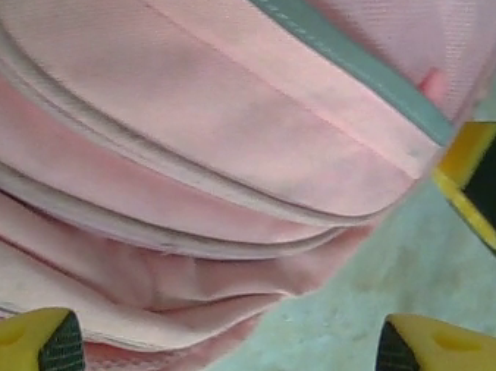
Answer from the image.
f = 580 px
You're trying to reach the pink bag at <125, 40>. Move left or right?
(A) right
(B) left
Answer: (B) left
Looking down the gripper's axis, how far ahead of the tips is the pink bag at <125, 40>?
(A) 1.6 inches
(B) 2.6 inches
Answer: (B) 2.6 inches
